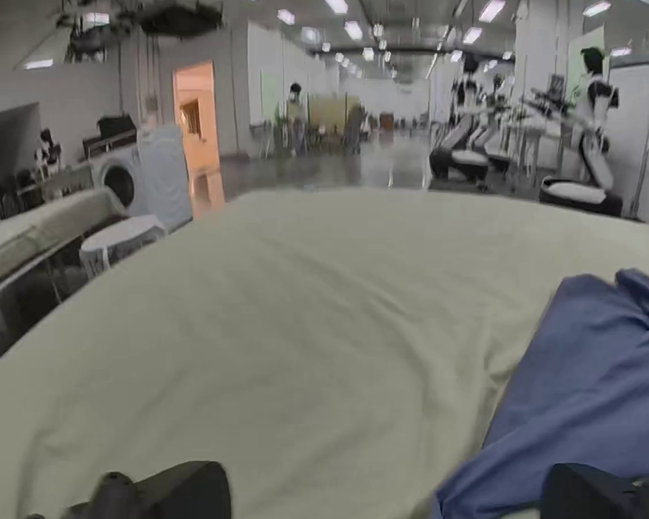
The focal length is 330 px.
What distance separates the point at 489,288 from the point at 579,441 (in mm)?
286

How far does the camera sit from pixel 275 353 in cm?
33.7

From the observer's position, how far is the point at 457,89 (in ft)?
11.004

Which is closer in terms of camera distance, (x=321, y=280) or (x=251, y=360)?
(x=251, y=360)

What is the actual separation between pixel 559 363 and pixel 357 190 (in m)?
0.905

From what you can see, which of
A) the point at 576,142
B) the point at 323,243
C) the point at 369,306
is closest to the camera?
the point at 369,306

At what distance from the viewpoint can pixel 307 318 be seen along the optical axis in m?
0.394

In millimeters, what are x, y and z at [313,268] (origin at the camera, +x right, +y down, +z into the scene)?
(-17, 14, 532)

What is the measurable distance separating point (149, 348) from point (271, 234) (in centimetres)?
40.1

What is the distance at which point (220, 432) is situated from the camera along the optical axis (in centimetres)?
24.3

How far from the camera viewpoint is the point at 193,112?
23.113 feet

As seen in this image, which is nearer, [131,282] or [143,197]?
[131,282]

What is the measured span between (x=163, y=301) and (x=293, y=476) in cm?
37.3

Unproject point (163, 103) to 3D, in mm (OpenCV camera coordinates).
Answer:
(-3916, -3779, 6846)

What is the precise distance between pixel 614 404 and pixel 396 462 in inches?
7.50

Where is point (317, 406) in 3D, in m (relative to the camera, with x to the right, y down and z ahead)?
(-0.009, 0.124, 0.261)

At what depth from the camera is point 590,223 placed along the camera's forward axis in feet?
2.482

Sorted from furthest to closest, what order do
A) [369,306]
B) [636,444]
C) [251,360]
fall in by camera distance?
1. [369,306]
2. [251,360]
3. [636,444]

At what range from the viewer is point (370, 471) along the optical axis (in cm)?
19.6

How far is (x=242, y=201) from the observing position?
1098mm

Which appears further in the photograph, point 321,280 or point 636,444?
point 321,280

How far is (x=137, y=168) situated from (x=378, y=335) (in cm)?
244.5

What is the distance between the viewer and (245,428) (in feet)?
0.806
